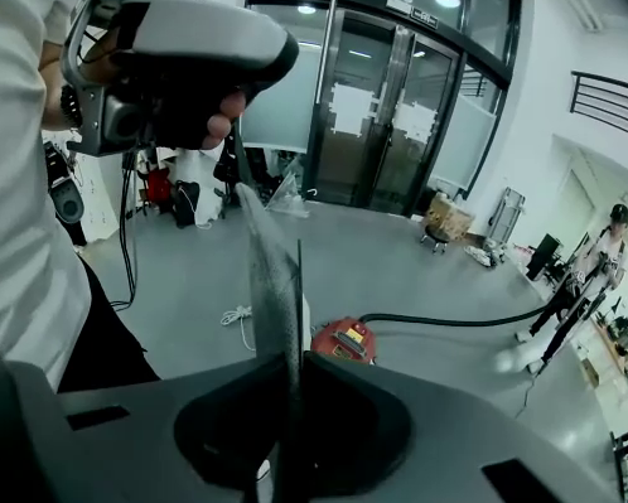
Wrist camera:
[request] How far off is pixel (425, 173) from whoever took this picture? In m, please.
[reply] 2.35 m
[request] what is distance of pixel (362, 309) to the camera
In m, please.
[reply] 1.30 m
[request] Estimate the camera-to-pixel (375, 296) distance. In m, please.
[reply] 1.41 m
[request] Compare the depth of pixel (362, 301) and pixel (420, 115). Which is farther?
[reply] pixel (420, 115)
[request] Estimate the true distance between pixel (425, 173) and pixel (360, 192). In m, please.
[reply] 0.95 m
